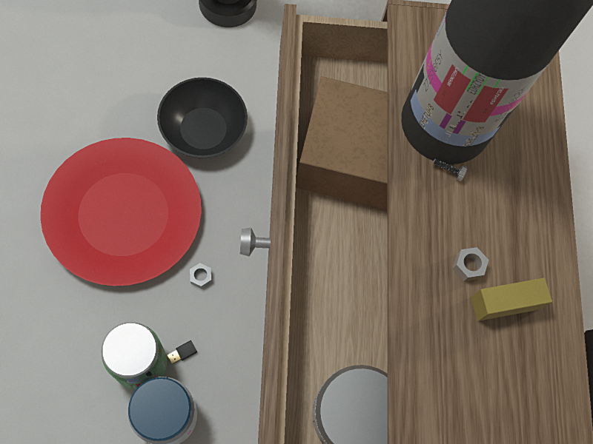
which is nearer, the jar at (133, 354) or the nut at (197, 269)
Answer in a sentence.
=> Comparing the jar at (133, 354) and the nut at (197, 269), the smaller distance from the camera belongs to the jar.
what depth is the can at (353, 407) at
Answer in a sentence.
=> From the lens, the can at (353, 407) is about 67.1 centimetres away.
At what distance from the camera does the surface at (306, 251) appear? Answer in a sentence.
=> The range from the camera to the surface at (306, 251) is 75.2 centimetres.
Along the viewing direction, how far away is the bowl at (201, 118)? Answer in a sentence.
=> Judging by eye, the bowl at (201, 118) is 99.8 centimetres from the camera.
Which of the surface at (109, 148) and the surface at (254, 245) is at the front, depth-wise? Answer in a sentence.
=> Of the two, the surface at (109, 148) and the surface at (254, 245), the one nearest the camera is the surface at (254, 245).
